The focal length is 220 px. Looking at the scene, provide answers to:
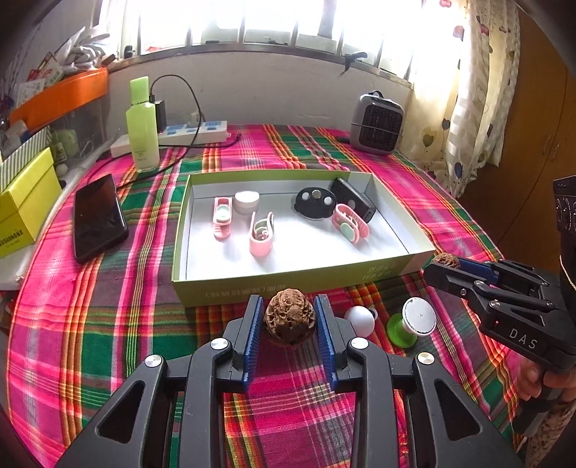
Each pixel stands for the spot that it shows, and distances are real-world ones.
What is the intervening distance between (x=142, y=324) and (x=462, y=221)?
0.484 metres

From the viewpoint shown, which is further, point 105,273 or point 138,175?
point 138,175

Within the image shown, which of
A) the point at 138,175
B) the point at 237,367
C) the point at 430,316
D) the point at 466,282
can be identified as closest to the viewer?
the point at 237,367

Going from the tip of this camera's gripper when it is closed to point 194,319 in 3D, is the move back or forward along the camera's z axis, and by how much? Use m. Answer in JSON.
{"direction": "forward", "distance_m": 0.022}

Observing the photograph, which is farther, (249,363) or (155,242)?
(155,242)

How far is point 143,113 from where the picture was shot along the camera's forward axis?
22.9cm

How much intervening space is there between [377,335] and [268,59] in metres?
0.631

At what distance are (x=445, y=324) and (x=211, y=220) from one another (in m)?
0.268

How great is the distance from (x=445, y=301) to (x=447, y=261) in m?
0.087

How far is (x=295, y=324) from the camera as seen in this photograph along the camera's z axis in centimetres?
9.9

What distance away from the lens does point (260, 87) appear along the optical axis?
48.2cm

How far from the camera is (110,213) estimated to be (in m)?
0.203

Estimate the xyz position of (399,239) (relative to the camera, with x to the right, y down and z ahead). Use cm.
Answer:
(13.7, -0.7, 24.8)

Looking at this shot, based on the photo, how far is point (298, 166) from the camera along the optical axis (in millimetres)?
329

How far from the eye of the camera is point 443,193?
385 mm

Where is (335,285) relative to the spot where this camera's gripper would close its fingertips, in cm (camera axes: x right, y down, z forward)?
(4.1, -0.1, 5.2)

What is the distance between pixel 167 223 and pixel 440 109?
81.4cm

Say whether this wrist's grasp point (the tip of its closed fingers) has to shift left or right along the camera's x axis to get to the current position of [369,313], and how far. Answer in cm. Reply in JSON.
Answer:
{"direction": "right", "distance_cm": 6.0}

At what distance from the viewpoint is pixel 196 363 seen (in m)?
0.065

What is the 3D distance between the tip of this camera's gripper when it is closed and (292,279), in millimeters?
30

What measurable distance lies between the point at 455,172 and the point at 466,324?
533 mm

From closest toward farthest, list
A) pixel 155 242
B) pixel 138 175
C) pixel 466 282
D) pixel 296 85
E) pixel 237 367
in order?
1. pixel 237 367
2. pixel 466 282
3. pixel 155 242
4. pixel 138 175
5. pixel 296 85

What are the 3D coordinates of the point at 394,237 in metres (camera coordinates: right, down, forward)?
(0.129, -0.009, 0.249)

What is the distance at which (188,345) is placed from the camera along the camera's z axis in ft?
0.453

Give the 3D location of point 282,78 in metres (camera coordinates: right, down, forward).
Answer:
(-0.014, -0.449, 0.476)

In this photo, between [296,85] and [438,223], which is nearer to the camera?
[438,223]

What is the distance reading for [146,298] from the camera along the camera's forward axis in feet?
0.512
